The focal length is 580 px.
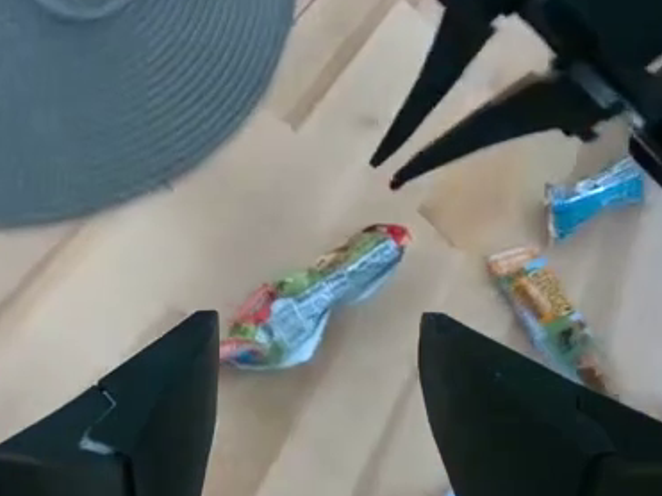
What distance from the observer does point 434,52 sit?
0.708 ft

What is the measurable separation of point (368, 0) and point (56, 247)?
0.27 metres

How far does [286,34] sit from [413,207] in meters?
0.14

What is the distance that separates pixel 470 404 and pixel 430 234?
0.936 ft

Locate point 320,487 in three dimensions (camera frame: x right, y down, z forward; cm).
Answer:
(-0.6, 11.8, 28.7)

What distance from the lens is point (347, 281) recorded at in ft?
0.97

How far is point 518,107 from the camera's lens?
0.22 meters

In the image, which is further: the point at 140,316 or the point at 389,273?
the point at 389,273

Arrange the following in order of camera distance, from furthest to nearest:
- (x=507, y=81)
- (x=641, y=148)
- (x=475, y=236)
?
(x=507, y=81)
(x=475, y=236)
(x=641, y=148)

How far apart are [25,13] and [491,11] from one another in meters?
0.23

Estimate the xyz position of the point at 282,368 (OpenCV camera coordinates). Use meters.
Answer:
(-0.025, 0.061, 0.296)

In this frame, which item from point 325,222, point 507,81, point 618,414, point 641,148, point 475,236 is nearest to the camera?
point 618,414

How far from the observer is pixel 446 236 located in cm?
37.3

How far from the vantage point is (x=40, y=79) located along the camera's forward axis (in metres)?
0.28

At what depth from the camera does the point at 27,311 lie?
0.803 ft

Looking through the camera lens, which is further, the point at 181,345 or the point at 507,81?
the point at 507,81

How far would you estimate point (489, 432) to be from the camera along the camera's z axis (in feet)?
0.27

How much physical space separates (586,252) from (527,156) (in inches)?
3.13

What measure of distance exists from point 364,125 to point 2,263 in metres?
0.23

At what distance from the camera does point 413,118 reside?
23.4 centimetres

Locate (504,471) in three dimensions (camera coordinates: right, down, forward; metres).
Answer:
(0.022, 0.029, 0.079)

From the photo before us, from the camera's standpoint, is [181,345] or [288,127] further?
[288,127]

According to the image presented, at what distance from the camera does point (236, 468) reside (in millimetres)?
270
